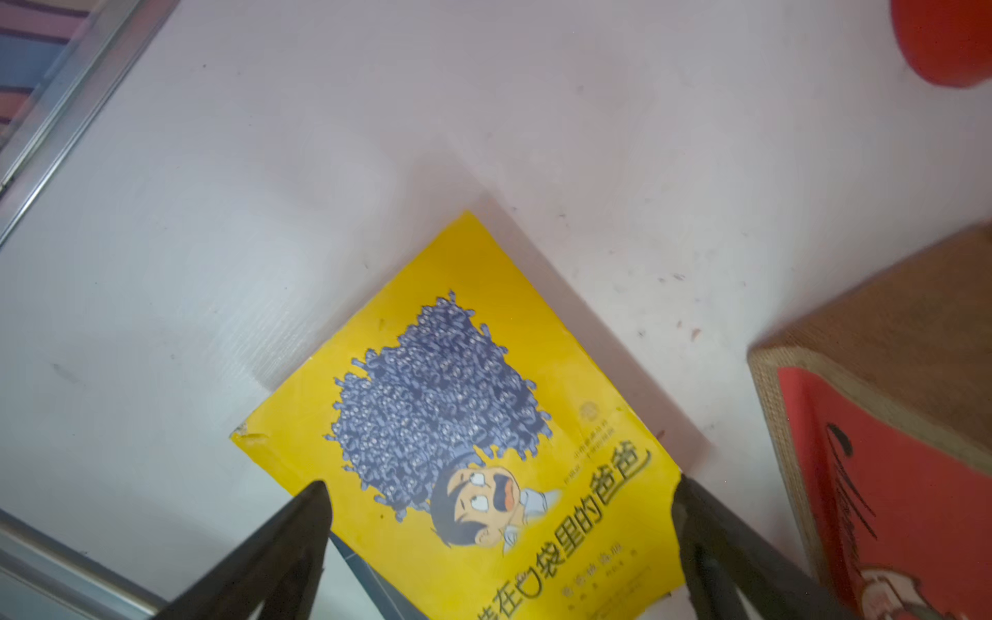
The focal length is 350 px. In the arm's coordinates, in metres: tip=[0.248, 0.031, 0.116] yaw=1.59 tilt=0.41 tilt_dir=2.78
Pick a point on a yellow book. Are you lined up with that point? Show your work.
Yellow book: pixel (484, 429)
Going straight down, the gripper lands at: (474, 406)
Offset right in the picture ≈ 0.005 m
Offset up in the picture ≈ -0.011 m
Picture right, in the arm's axes = (cos(yaw), sin(yaw)) = (cos(1.59), sin(1.59)) = (-0.019, 1.000)
Picture up, in the arm's axes = (-sin(yaw), cos(yaw)) = (-1.000, -0.019)
Move = offset right × picture right + offset up × picture up = 0.005 × (-0.019, 1.000) + (-0.011) × (-1.000, -0.019) = (0.011, 0.005) m
Goal = tip + move = (0.248, 0.031) + (0.011, 0.005) = (0.259, 0.036) m
Distance to move = √(0.011² + 0.005²) = 0.012 m
Lined up (within 0.02 m)? 0.012 < 0.02, so yes
